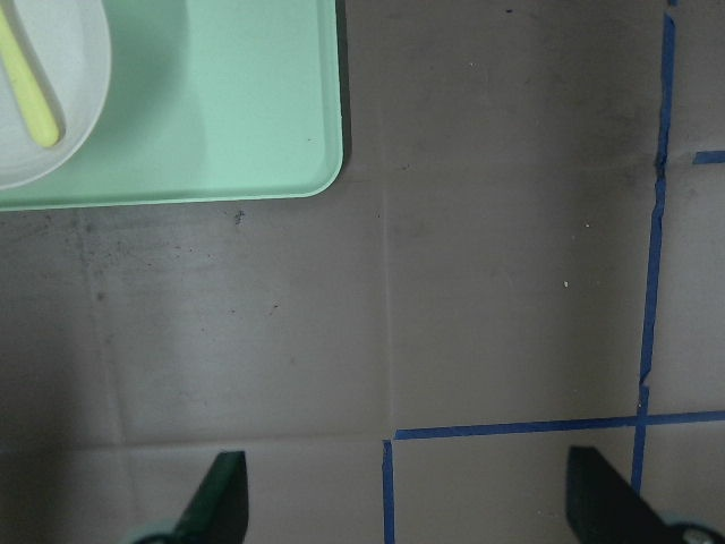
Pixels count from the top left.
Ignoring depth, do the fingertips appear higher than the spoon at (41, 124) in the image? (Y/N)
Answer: N
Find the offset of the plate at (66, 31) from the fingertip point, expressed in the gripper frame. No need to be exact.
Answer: left: 24 cm, up: 22 cm, forward: 26 cm
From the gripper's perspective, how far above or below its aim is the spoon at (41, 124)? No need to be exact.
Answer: up: 15 cm
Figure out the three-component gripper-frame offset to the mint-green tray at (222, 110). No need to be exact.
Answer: left: 13 cm, up: 16 cm, forward: 27 cm
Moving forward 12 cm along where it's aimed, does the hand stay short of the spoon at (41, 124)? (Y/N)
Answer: Y
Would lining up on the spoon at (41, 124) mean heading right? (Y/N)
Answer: N
